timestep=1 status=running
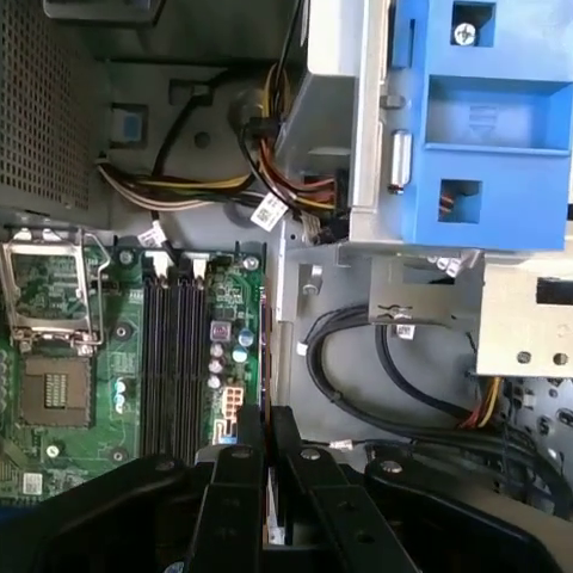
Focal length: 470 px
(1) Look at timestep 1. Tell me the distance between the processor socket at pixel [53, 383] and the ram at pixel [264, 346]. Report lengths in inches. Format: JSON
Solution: {"result_in": 5.0}
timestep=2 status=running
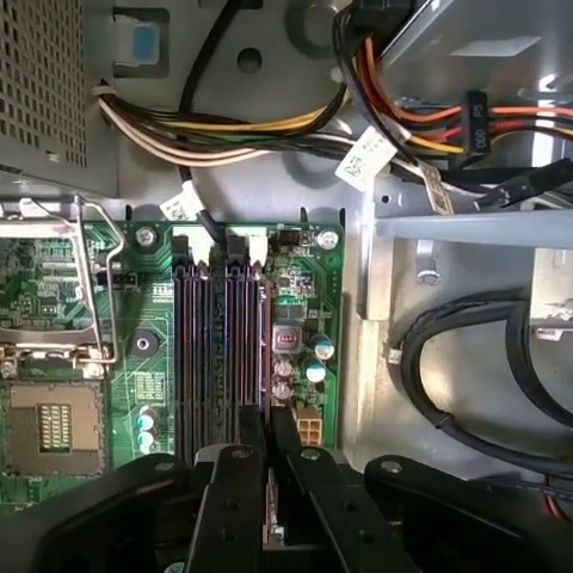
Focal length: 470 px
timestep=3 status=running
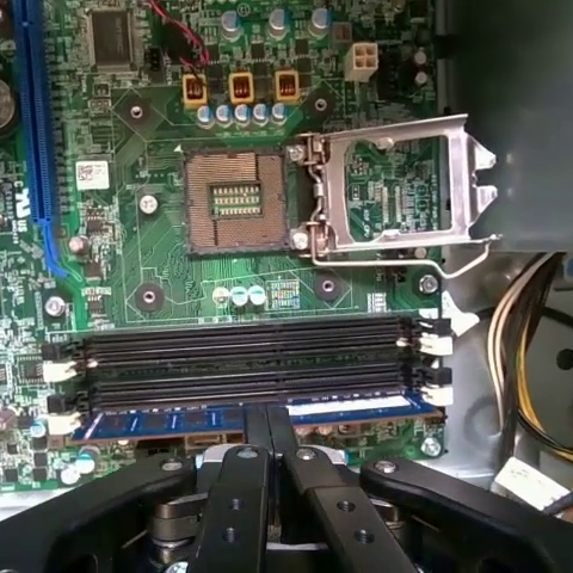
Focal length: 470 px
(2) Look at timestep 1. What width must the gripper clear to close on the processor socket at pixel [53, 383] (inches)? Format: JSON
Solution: {"result_in": 1.6}
